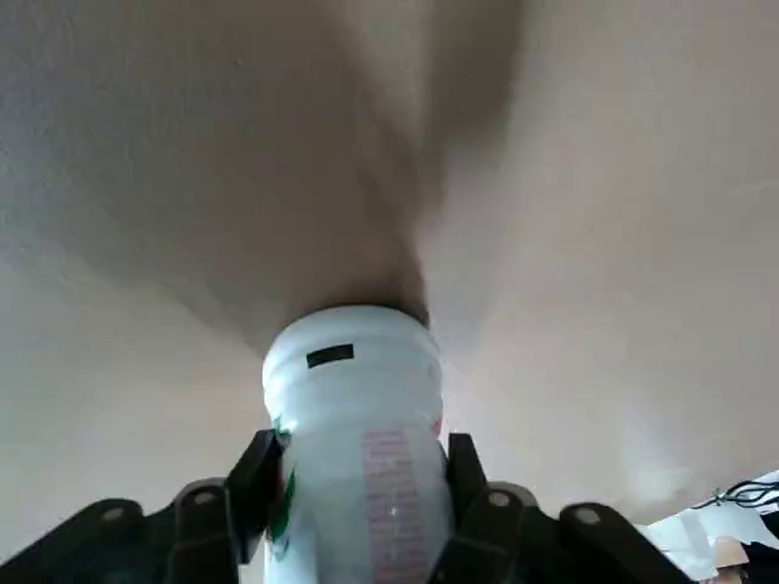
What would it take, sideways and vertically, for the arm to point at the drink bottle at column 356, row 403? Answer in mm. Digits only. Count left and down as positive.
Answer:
+2, -23
